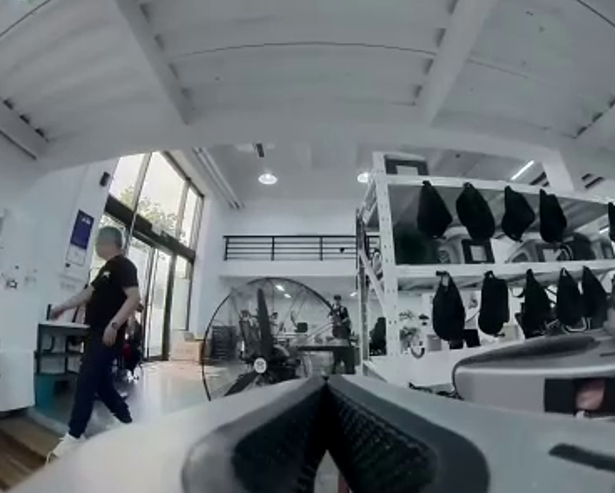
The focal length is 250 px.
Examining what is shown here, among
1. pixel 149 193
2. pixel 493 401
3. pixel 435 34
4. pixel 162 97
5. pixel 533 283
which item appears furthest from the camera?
pixel 149 193

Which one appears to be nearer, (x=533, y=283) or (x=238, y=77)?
(x=533, y=283)

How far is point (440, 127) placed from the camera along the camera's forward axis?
177.5 cm

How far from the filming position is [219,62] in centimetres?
154.5

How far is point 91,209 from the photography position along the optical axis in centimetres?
286.4

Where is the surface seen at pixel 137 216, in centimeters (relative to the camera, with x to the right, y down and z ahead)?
(-310.9, -55.9, 417.4)

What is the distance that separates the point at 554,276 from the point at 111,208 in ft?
16.80

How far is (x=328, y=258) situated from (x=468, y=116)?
5004 mm

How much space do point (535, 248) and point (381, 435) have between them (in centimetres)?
171.3

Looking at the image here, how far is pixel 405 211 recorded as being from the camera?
1.27 metres

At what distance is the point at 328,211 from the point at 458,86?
5.29 metres

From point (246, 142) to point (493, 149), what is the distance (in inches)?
84.49

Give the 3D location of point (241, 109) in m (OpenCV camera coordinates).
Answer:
(-0.548, -1.126, 1.914)

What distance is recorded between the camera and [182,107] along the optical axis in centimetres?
178.8

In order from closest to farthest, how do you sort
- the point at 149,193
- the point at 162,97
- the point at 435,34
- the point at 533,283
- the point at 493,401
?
the point at 493,401, the point at 533,283, the point at 435,34, the point at 162,97, the point at 149,193

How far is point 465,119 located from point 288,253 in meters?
5.26

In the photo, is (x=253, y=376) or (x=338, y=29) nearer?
(x=253, y=376)

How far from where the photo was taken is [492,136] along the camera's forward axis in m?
1.75

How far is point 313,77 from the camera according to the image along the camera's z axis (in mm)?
1693

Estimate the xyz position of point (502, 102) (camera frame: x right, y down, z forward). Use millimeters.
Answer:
(1661, -1258, 1670)

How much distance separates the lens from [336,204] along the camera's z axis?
683.4 centimetres

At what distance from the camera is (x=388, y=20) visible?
1.23m

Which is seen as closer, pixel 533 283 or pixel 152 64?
pixel 533 283
